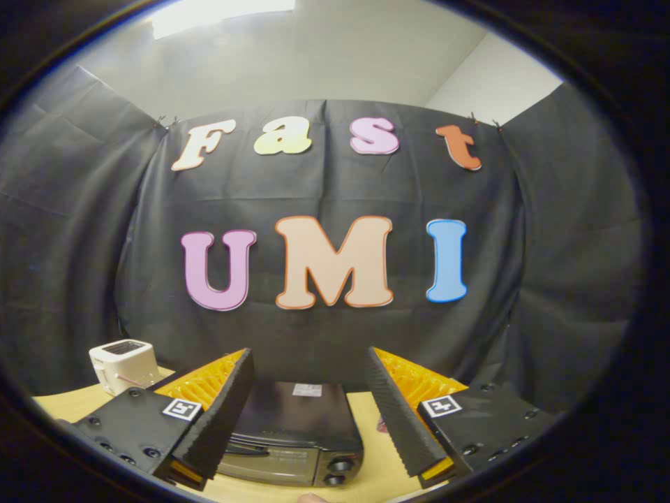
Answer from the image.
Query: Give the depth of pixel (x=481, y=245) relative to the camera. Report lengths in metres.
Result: That's 0.699 metres.
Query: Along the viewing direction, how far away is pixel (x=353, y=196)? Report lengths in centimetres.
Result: The depth is 70.4 centimetres.
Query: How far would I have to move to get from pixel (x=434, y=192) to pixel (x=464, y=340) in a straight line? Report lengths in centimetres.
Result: Best guess: 59.9 centimetres.
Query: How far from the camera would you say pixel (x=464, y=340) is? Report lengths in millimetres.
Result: About 654 millimetres.
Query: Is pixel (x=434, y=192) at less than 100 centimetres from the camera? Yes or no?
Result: yes
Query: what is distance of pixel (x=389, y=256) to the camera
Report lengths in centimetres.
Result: Roughly 67.3 centimetres from the viewpoint.
